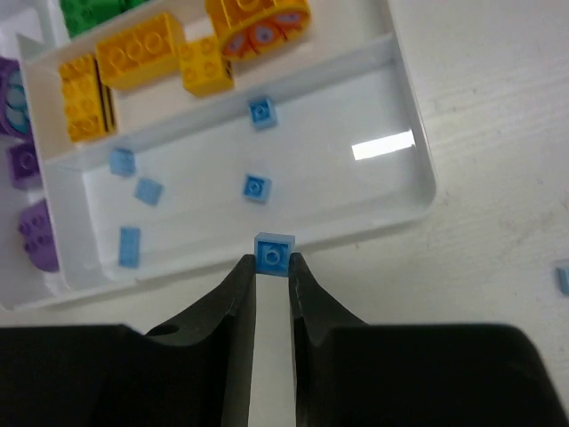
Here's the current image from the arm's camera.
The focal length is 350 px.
I need to know: is point (x=525, y=314) nearer the camera than point (x=188, y=95) is? yes
what is distance of point (x=409, y=108) to the camera
Use a full sentence. Seen from the camera, point (x=409, y=108) lies at a depth of 21.6 cm.
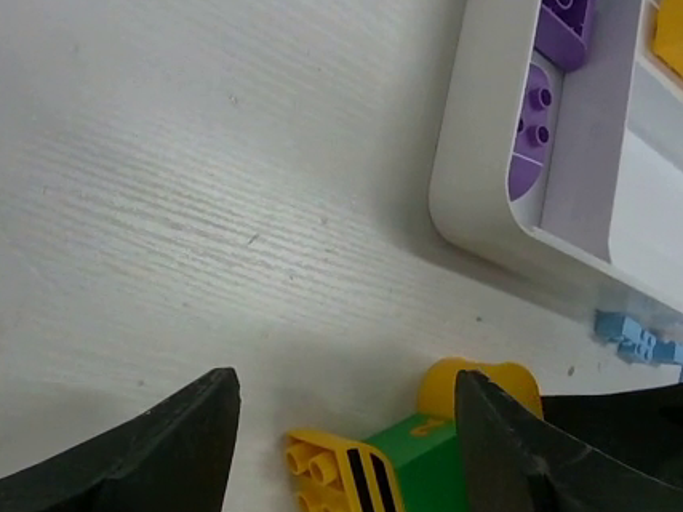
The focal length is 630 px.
I need to know: is point (x=541, y=340) nearer the camera than point (x=389, y=50) is? no
what is distance of point (x=541, y=407) to the camera
Use a full sentence. Seen from the camera, point (x=541, y=407) lies at a depth of 23.8 cm.
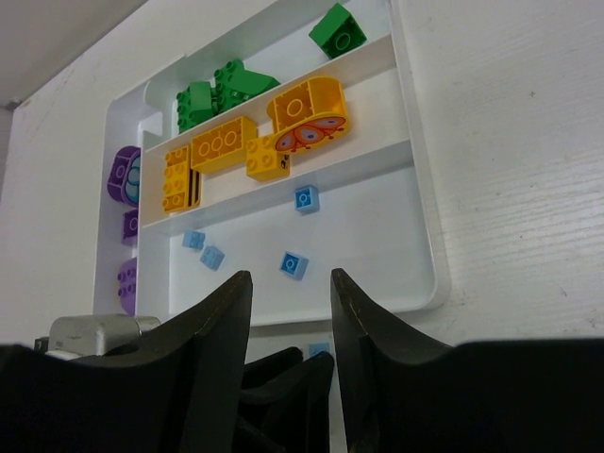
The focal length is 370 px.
I need to know: is point (x=282, y=259) nearer the camera than point (x=218, y=82) is? yes
what is distance of point (x=426, y=171) to the camera
Use a full sentence. Seen from the camera, point (x=426, y=171) lies at a depth of 23.8 cm.
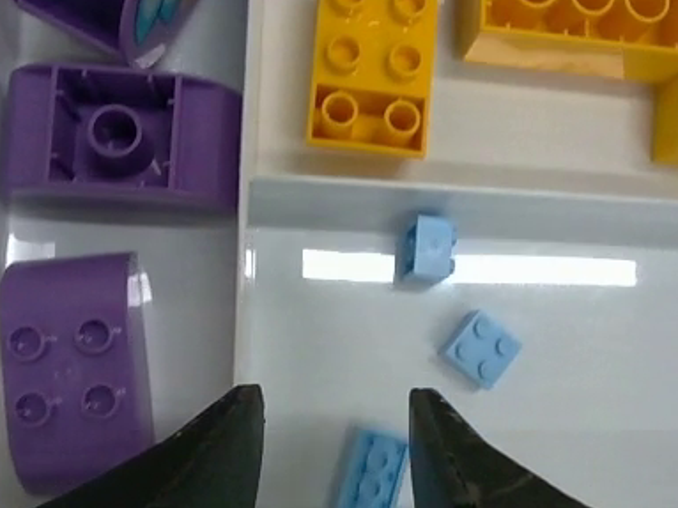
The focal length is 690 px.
what is distance of point (x=66, y=462) to the camera
Use a full sentence. Seen from the camera, point (x=66, y=462) lies at a depth of 16.3 cm.
